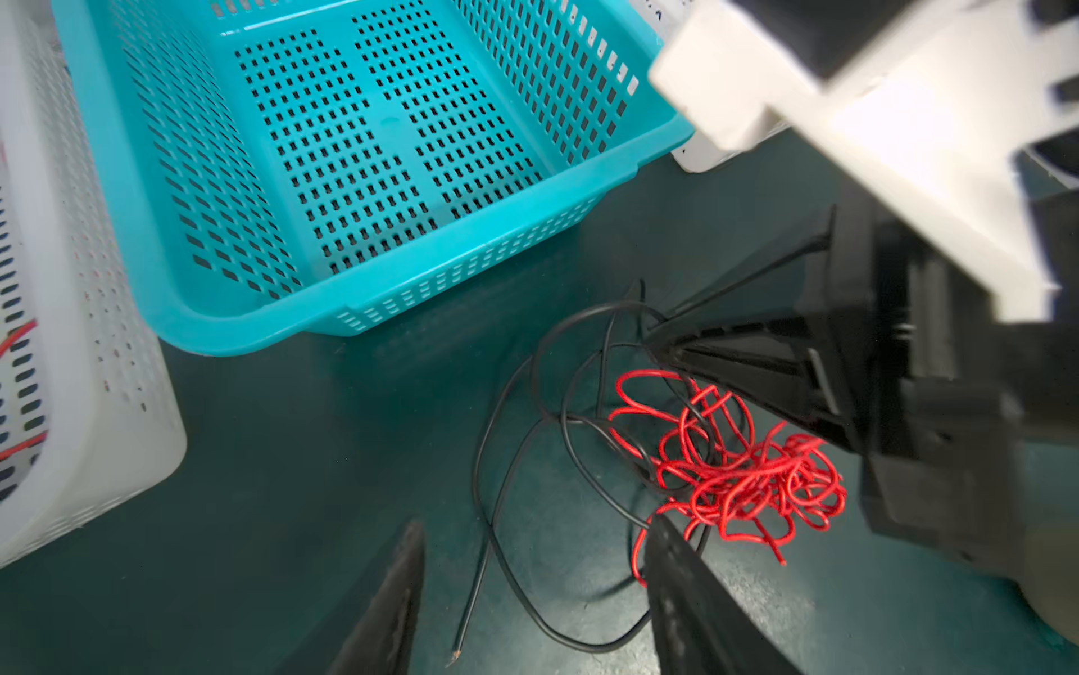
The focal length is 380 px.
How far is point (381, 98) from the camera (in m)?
0.308
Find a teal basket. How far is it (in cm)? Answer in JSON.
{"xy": [335, 153], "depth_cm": 28.5}
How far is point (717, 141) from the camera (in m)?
0.080
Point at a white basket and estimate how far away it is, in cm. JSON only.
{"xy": [84, 378], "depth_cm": 12.1}
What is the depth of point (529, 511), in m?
0.217
